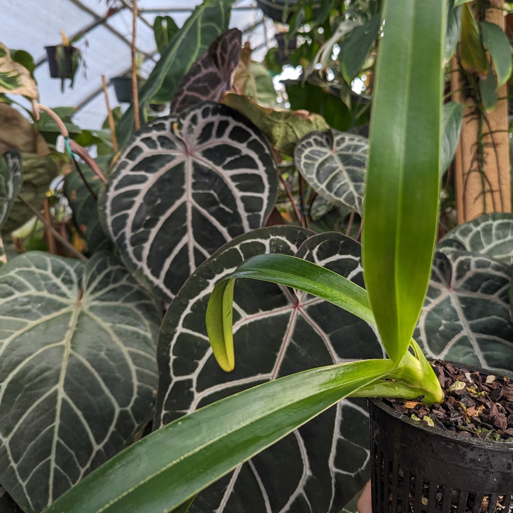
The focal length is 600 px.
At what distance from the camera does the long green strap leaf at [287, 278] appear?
about 36.2 cm
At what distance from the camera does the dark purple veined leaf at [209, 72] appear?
about 65.1 cm
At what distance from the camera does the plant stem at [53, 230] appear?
about 65.2 cm
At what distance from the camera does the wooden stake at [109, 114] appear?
about 81.6 cm
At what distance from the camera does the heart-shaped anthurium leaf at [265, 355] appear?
about 47.6 cm
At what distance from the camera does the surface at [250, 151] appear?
about 56.7 cm
